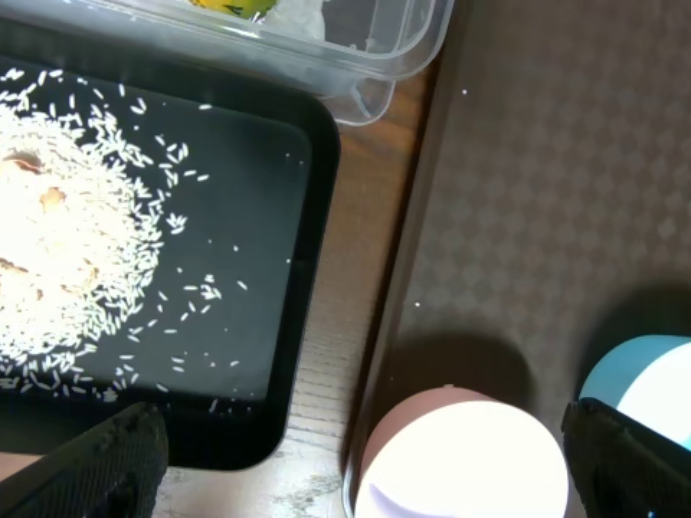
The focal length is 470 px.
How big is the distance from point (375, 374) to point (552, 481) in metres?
0.113

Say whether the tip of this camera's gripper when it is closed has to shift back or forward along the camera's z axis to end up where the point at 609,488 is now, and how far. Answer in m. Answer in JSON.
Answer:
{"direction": "back", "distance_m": 0.021}

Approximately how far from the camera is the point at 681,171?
0.947ft

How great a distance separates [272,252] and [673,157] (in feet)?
0.840

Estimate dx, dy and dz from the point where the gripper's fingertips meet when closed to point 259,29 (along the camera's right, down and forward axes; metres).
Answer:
(-0.038, -0.130, 0.101)

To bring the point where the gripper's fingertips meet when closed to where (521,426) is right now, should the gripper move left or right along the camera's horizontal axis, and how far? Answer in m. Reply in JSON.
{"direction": "right", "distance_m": 0.094}

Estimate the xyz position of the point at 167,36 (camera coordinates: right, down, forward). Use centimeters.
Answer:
(-8.1, -10.2, 21.7)

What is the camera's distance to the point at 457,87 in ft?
0.857

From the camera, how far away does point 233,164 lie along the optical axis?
0.250 metres

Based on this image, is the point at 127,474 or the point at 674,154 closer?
the point at 127,474

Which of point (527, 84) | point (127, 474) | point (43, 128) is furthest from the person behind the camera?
point (527, 84)

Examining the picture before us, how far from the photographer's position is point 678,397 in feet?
1.007

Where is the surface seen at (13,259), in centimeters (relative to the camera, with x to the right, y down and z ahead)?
(-16.8, 0.0, 24.0)

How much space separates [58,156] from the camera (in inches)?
9.33

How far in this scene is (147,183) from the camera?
0.245 meters

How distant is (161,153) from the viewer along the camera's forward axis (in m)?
0.244

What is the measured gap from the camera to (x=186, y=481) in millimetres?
271

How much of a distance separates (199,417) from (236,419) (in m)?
0.021

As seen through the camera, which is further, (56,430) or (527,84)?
(527,84)

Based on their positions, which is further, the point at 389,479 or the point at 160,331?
the point at 389,479

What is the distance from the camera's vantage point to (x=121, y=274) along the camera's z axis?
24.9 cm

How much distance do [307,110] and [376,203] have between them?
0.063 m

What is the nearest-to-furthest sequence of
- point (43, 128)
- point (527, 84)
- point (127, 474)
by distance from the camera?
1. point (127, 474)
2. point (43, 128)
3. point (527, 84)

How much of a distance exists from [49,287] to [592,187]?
312 millimetres

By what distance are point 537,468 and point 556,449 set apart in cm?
1.9

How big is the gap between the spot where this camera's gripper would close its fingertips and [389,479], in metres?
0.210

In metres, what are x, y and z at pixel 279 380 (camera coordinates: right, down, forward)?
(-0.037, 0.069, 0.266)
